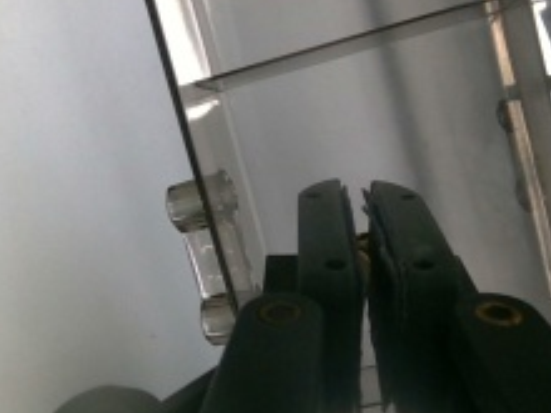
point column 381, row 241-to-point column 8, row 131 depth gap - 112mm
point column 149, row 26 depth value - 190mm
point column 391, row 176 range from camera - 185mm
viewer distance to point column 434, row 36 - 177mm
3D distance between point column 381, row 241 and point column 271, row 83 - 109mm
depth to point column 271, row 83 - 187mm
